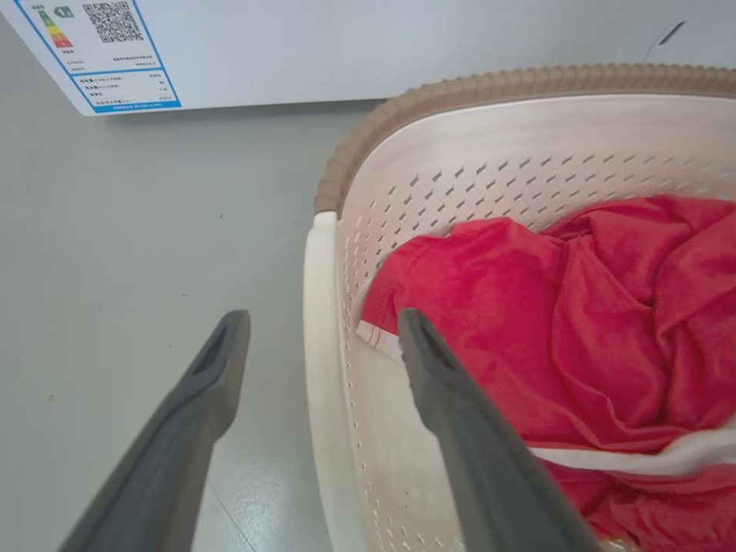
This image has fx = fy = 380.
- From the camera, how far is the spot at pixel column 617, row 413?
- Roughly 217 mm from the viewpoint.
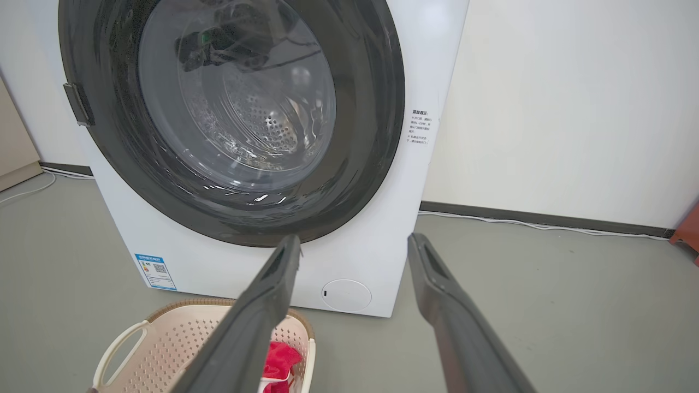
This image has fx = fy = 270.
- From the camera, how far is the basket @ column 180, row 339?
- Roughly 490 mm from the viewpoint.
